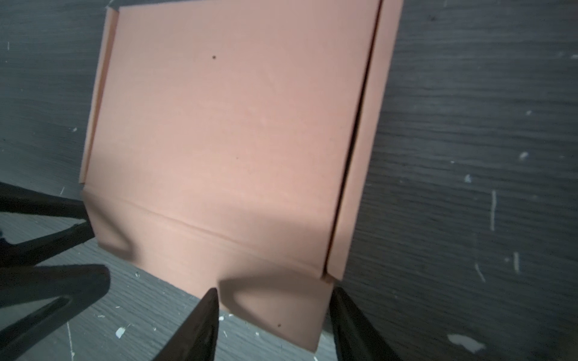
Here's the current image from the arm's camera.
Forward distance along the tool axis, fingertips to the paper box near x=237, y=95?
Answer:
Approximately 33 millimetres.
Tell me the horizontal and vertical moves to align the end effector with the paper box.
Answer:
Left 15 millimetres, then up 79 millimetres.
